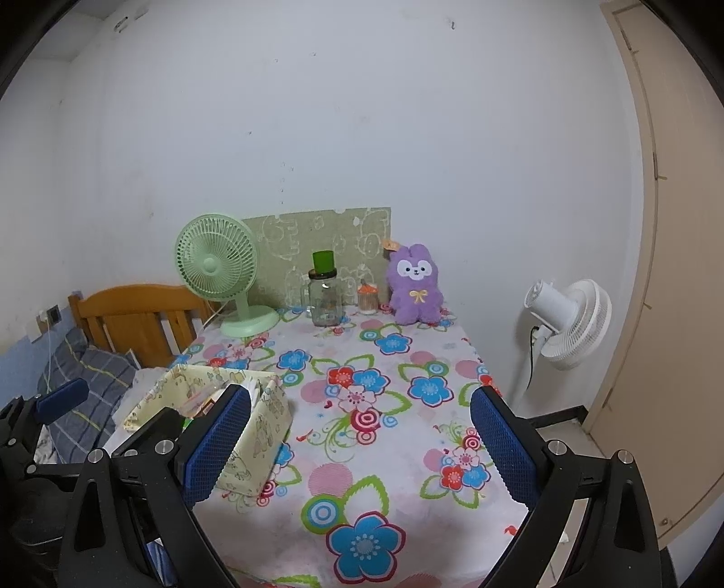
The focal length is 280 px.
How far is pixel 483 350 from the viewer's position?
90.6 centimetres

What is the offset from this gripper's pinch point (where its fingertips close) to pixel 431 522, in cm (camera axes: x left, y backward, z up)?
(-8.1, -11.3, -20.6)

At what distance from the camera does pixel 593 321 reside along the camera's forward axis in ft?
1.77

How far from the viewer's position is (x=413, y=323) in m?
0.70

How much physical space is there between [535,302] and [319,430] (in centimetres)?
64.4

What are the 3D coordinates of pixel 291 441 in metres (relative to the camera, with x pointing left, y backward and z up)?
(0.102, -0.373, -0.195)

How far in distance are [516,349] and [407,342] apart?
0.55 meters

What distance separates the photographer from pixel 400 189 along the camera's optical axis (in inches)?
28.00

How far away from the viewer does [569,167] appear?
2.088 feet

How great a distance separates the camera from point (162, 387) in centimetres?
34.6

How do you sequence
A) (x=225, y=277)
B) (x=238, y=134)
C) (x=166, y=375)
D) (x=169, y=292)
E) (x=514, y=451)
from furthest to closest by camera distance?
(x=169, y=292), (x=238, y=134), (x=225, y=277), (x=166, y=375), (x=514, y=451)

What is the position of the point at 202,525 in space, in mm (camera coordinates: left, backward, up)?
(195, -227, -268)

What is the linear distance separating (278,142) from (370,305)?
0.54 metres

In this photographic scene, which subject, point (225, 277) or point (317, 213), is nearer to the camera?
point (225, 277)

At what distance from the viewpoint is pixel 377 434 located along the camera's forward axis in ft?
1.26

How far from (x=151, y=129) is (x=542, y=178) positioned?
4.270 ft

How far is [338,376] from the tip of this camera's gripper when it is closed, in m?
0.41

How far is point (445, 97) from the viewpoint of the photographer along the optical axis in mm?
589

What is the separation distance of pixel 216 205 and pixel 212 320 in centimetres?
35.8

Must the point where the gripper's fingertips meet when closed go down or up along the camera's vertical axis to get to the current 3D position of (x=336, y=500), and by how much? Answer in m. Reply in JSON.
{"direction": "down", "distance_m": 0.196}

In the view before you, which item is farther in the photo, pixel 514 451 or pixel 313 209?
pixel 313 209

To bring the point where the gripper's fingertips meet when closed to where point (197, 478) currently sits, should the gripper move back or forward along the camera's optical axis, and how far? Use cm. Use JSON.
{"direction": "back", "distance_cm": 6.8}

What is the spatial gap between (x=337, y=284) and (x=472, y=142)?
563 mm

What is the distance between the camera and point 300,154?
0.67 m

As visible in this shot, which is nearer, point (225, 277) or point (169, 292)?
point (225, 277)

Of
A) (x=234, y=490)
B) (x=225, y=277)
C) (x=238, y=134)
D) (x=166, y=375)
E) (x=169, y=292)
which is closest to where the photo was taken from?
(x=234, y=490)

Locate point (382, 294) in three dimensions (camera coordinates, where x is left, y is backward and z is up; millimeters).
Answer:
(-67, -835, 46)
